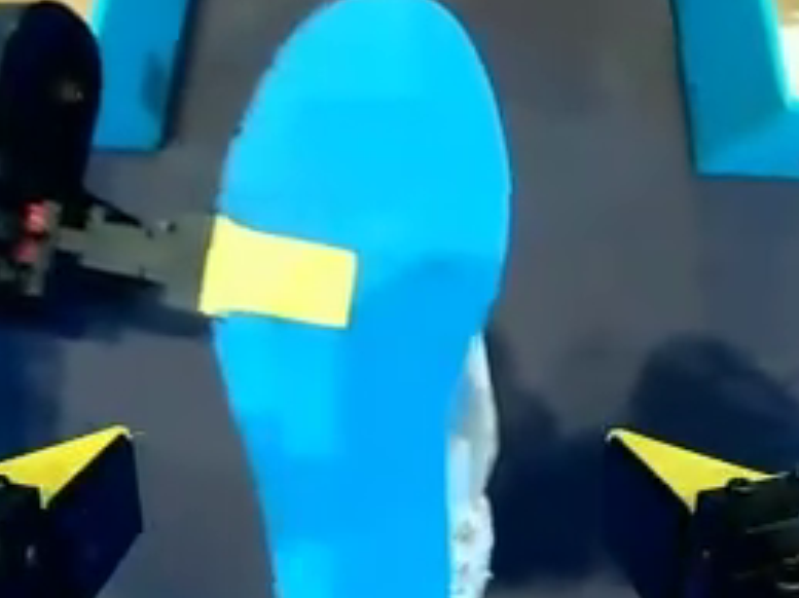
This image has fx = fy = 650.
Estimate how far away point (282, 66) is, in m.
0.21
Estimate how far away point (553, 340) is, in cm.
43.7
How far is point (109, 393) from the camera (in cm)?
43.3
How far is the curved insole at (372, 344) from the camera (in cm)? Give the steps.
Actual size ≈ 7.3 cm
Endpoints: (217, 341), (466, 347)
Size in the image = sqrt((466 - 217)^2 + (347 - 341)^2) = 249 px
Depth = focal length * actual size / size in the image = 650 * 7.3 / 249 = 19.1 cm
